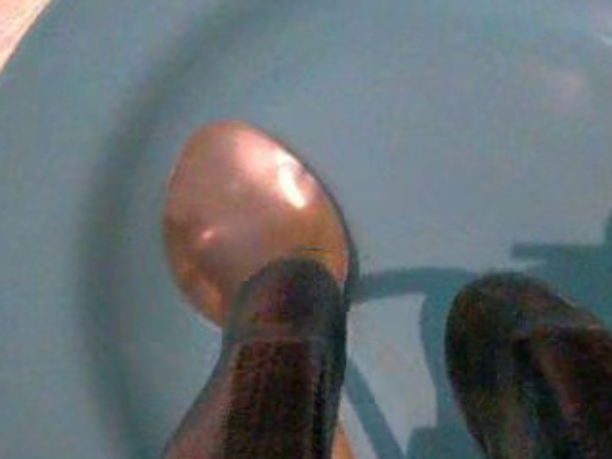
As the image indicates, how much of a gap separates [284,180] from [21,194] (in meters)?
0.053

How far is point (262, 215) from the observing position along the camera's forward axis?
0.540 feet

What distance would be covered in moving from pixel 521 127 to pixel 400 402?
0.073 metres

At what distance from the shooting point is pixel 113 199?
16.4cm

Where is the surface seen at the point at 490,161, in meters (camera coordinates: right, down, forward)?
(0.043, -0.016, 0.177)

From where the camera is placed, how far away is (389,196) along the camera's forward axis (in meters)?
0.173

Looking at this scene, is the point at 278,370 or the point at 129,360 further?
the point at 129,360

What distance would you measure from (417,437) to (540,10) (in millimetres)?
106

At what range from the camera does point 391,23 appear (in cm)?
18.7

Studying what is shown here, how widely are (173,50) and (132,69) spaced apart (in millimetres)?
10

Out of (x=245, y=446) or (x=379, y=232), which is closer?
(x=245, y=446)

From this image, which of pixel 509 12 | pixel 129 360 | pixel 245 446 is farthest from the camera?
pixel 509 12

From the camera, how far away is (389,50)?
0.185 meters

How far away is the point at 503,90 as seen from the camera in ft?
0.600

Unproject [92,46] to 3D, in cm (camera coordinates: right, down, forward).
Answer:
(-4.5, -3.9, 16.8)

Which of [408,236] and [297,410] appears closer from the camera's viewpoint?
[297,410]

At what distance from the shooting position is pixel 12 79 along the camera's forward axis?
16.2 centimetres

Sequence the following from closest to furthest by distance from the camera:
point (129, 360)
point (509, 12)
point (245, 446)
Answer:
point (245, 446), point (129, 360), point (509, 12)

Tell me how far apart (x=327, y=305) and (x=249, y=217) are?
3.05 inches

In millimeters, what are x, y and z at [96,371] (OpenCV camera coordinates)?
(-39, 27, 148)

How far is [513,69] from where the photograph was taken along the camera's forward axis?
184 mm

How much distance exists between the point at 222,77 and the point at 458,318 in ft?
0.318

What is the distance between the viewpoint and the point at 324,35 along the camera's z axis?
0.185 m
